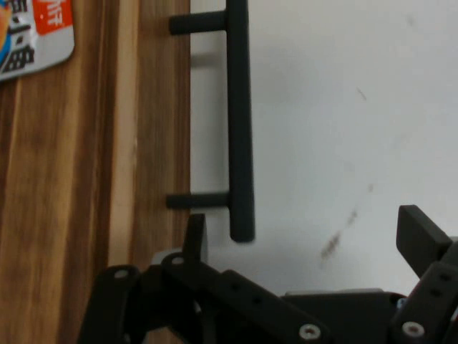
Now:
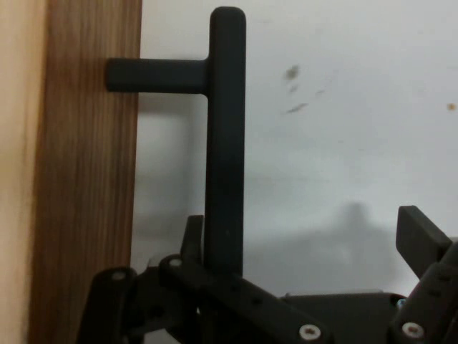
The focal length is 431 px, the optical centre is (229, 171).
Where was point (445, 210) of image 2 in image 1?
out of view
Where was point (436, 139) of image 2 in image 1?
out of view
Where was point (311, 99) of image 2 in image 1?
out of view
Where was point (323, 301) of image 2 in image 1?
on the gripper
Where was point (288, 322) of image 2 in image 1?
on the gripper
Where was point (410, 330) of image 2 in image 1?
on the gripper
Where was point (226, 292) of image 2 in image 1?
on the gripper
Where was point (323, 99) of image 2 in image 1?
out of view
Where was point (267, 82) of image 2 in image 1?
out of view
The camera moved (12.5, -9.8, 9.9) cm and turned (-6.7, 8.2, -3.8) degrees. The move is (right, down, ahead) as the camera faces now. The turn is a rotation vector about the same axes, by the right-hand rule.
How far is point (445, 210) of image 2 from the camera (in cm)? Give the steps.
Match in image 1: out of view, so can't triangulate
Estimated depth ≈ 21.7 cm
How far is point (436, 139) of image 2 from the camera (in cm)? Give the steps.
Match in image 1: out of view, so can't triangulate
Estimated depth ≈ 22.3 cm
